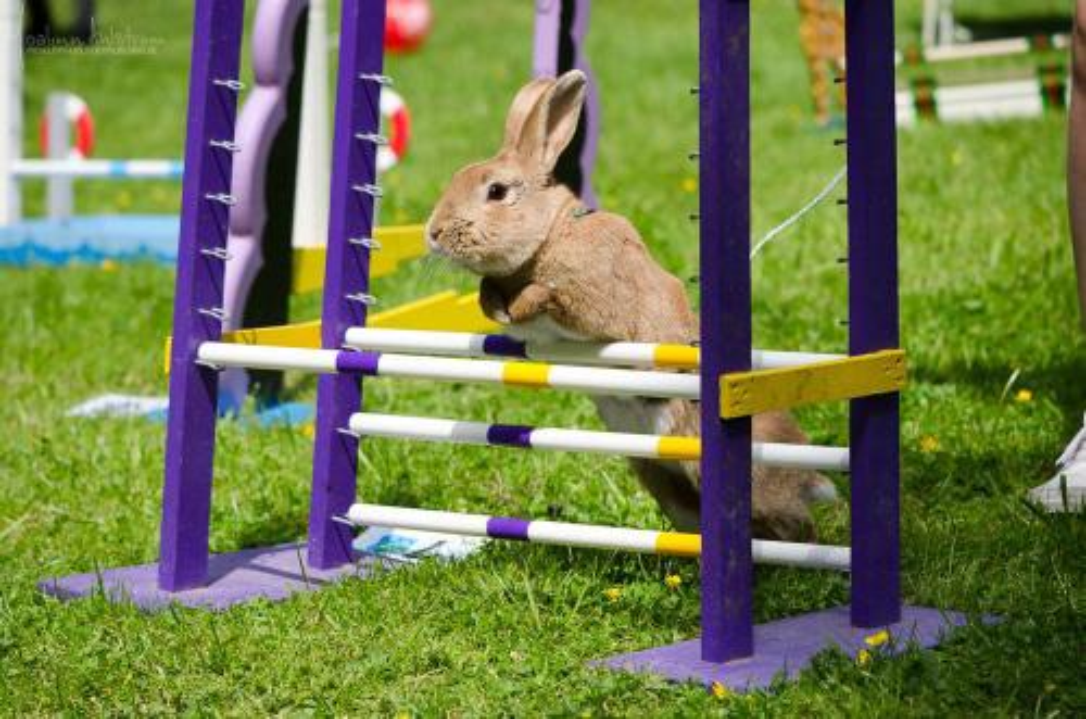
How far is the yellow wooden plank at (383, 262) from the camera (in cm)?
917.2
